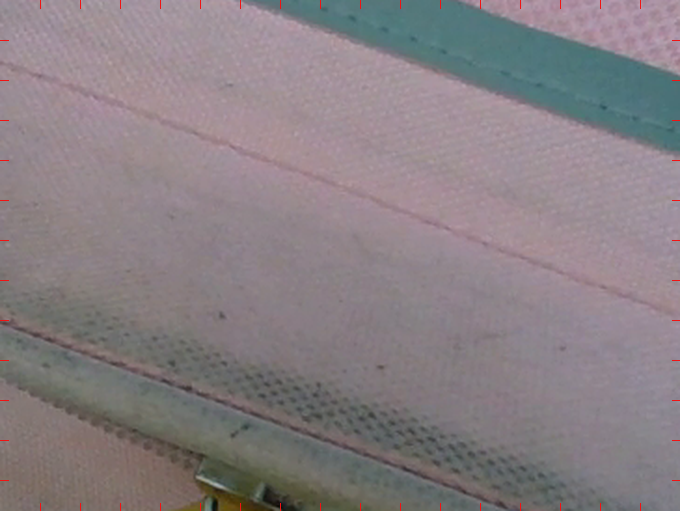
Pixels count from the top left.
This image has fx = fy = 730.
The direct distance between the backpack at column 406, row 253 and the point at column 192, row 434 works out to 31 mm.
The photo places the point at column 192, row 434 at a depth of 71 mm.
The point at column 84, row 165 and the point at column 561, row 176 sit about 55 mm from each other.
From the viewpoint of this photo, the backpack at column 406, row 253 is 84 mm away.
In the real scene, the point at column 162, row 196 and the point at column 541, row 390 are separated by 46 mm, point to point.
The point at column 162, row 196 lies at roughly 83 mm from the camera.
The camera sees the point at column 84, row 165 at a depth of 83 mm.
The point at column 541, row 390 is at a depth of 79 mm.
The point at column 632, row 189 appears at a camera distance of 87 mm.
